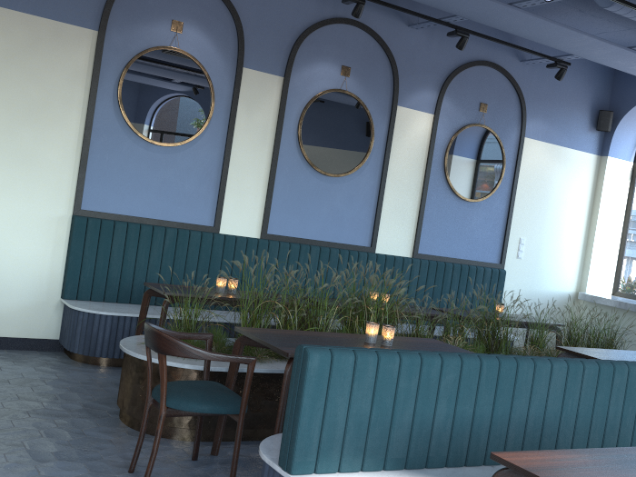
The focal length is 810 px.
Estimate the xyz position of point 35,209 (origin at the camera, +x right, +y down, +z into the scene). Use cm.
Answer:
(-228, -24, 668)

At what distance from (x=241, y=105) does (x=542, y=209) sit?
13.0 ft

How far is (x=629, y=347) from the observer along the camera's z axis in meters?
9.04

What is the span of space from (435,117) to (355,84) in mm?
1021

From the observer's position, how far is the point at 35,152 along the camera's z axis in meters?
6.63

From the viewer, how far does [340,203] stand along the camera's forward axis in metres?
8.04

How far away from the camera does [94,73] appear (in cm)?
677

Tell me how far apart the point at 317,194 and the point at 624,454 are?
5.25 meters

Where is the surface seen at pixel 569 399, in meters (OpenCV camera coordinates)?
(1.21, 0.78, 3.82)

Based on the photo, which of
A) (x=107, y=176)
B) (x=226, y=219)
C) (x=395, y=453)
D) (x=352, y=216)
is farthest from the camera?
(x=352, y=216)

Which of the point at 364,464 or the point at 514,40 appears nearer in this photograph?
the point at 364,464

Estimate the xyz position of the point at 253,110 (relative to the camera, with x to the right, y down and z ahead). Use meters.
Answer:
(-0.60, -1.18, 7.49)

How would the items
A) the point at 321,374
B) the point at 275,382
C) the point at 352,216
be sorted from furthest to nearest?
the point at 352,216 → the point at 275,382 → the point at 321,374

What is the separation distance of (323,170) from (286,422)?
491 cm

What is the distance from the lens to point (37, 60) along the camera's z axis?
657 cm

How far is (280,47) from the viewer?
756cm

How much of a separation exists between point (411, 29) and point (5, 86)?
394 centimetres

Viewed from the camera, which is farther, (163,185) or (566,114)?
(566,114)

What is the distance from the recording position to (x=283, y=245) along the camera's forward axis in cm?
769

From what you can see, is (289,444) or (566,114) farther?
(566,114)

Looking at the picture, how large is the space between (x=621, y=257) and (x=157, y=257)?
5863 mm

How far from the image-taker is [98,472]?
164 inches

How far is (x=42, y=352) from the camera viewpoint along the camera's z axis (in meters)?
6.75
